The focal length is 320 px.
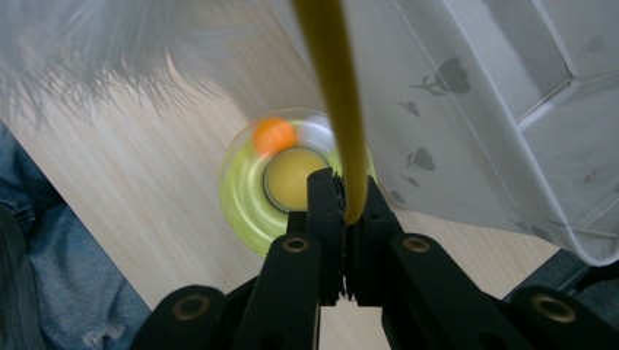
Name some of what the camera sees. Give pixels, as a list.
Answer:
- wand [336, 95]

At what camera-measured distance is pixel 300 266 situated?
6.7cm

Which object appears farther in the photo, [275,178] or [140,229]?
[140,229]

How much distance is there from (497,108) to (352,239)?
108mm

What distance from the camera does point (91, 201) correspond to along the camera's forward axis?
29.9cm

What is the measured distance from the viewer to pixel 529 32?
1.199ft

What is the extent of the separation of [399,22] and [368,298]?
145 mm

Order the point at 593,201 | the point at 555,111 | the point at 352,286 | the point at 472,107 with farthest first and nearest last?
the point at 555,111 > the point at 593,201 > the point at 472,107 > the point at 352,286

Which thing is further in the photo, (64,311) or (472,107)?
(64,311)

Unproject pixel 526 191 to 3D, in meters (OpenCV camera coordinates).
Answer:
(0.109, 0.009, 0.158)

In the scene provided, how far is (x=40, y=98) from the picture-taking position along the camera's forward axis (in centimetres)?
29.3

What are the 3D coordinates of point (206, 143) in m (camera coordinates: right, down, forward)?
(-0.102, -0.031, 0.315)

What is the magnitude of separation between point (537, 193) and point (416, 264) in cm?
12.4

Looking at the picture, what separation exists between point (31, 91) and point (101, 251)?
0.550ft

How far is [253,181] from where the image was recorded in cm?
16.3

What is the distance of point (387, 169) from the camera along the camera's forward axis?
0.298m

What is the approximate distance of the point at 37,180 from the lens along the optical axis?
0.347 m

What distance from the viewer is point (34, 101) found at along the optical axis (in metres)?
0.292
